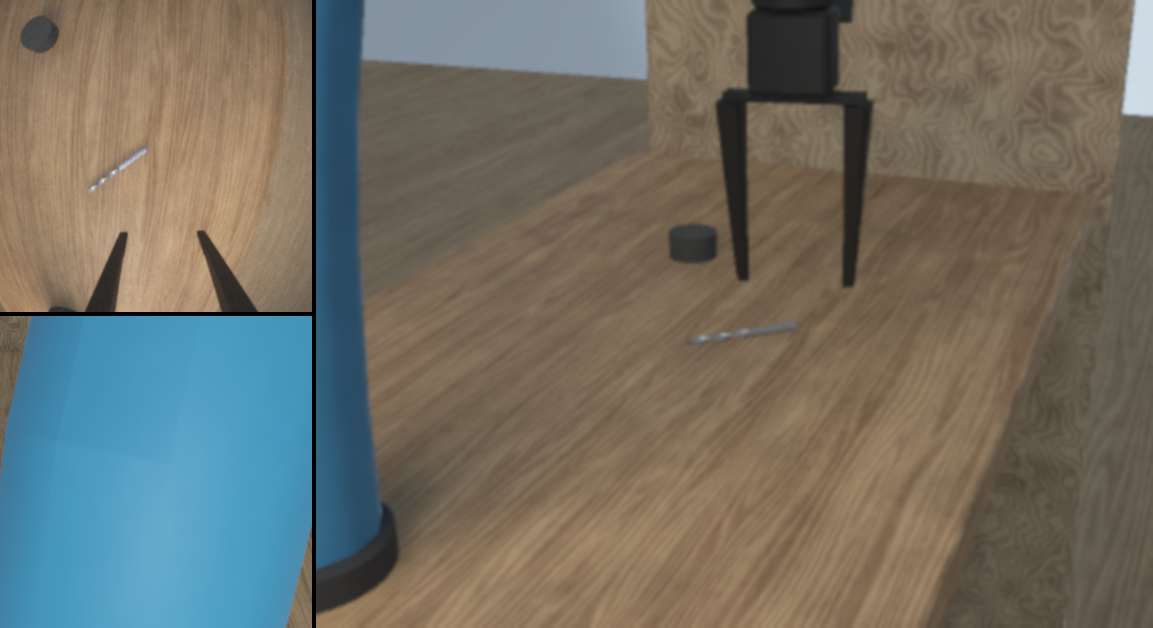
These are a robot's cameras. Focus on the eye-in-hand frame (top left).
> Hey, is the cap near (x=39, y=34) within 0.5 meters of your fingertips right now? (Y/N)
Y
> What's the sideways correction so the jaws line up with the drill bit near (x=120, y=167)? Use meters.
left: 0.044 meters
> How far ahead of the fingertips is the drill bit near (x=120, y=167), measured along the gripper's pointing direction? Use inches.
2.1 inches
